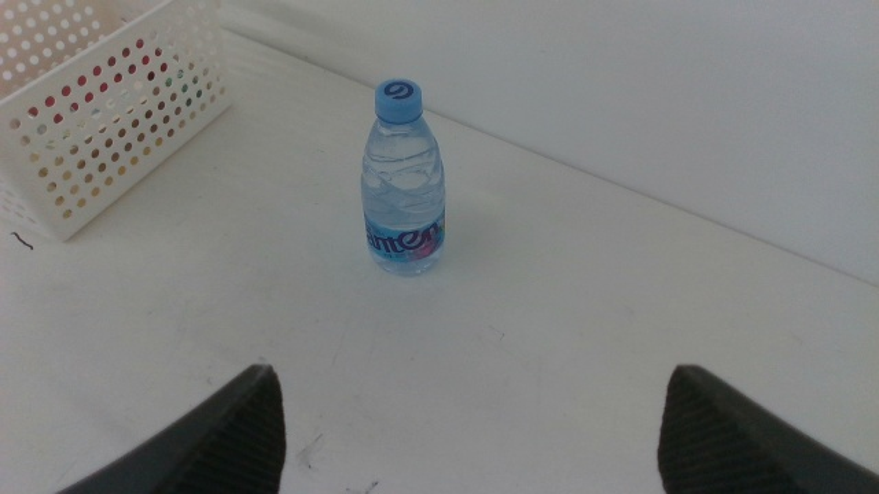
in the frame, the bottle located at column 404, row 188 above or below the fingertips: above
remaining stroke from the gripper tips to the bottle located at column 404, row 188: 13.1 inches
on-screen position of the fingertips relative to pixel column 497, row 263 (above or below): below
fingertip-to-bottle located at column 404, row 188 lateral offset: left by 1.2 inches
